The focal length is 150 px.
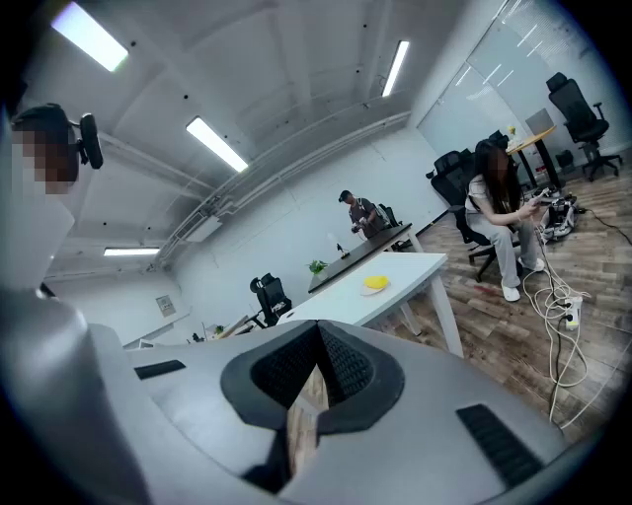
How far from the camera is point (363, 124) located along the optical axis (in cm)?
312.2

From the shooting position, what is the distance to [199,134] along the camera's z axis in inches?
47.97

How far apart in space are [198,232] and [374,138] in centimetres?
504.9

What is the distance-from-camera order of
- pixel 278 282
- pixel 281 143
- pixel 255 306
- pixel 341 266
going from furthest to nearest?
1. pixel 255 306
2. pixel 278 282
3. pixel 281 143
4. pixel 341 266

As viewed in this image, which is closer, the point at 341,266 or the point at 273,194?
the point at 341,266

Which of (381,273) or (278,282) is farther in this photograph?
(278,282)

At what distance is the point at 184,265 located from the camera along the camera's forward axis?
12.143 ft

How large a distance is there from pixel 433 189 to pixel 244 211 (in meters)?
4.910

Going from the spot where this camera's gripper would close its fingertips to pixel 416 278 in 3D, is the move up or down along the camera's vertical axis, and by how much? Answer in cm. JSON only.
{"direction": "down", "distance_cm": 5.8}

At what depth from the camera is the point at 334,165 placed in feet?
11.133

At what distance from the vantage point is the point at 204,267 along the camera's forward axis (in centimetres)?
362.7

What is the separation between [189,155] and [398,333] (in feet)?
13.269

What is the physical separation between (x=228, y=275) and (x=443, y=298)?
165.57 inches

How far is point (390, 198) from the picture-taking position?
3274 mm

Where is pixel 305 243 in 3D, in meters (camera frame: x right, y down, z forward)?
(-0.243, -0.124, 3.417)

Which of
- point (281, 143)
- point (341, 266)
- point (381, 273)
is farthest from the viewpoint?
point (281, 143)

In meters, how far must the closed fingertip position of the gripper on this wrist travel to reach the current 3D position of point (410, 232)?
1.613

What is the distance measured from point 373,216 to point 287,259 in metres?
2.116

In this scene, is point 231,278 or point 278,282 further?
point 231,278

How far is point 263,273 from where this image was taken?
3483 mm

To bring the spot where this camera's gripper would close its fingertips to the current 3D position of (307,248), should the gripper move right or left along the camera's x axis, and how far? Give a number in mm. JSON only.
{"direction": "left", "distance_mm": 190}

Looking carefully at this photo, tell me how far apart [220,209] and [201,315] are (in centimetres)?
322.2

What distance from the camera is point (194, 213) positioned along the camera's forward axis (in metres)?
2.571

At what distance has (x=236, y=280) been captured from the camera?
3.539 m

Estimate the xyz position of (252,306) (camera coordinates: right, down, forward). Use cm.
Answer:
(-162.5, 147.4, 348.9)

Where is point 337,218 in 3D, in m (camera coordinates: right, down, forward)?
(0.485, -0.693, 3.373)

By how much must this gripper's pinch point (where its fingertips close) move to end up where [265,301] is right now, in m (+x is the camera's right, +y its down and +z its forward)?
(-0.595, 0.572, 1.550)
